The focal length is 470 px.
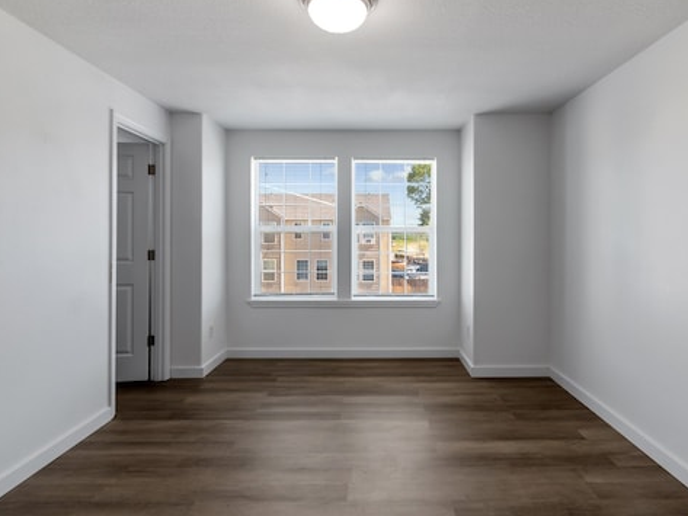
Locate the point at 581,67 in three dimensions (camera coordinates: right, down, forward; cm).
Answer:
(156, -125, 293)

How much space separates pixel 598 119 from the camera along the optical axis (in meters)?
3.20

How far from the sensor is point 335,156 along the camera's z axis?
4.86 m

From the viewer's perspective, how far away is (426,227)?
490cm

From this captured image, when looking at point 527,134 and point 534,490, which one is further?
point 527,134

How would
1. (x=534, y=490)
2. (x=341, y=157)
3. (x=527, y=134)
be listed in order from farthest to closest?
(x=341, y=157) → (x=527, y=134) → (x=534, y=490)

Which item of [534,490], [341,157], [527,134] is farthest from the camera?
[341,157]

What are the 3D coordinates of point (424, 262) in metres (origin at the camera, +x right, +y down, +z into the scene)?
(0.86, 0.04, 4.95)

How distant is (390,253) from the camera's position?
4980 millimetres

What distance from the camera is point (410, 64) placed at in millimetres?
2922

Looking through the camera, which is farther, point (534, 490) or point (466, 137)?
point (466, 137)

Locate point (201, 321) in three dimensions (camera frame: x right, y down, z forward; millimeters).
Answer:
(-1267, 570, 4333)

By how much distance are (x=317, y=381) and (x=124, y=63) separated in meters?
2.82

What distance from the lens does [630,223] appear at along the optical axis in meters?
2.81

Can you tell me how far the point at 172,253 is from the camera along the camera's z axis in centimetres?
430

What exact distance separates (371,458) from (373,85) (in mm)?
2469

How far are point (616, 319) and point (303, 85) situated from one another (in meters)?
2.70

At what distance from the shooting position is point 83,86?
303 cm

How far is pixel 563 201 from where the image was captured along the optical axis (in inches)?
151

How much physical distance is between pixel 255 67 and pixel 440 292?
287 centimetres

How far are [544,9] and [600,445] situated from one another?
2.49 metres

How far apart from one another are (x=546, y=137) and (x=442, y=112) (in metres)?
0.98

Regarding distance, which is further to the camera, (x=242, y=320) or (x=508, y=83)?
(x=242, y=320)
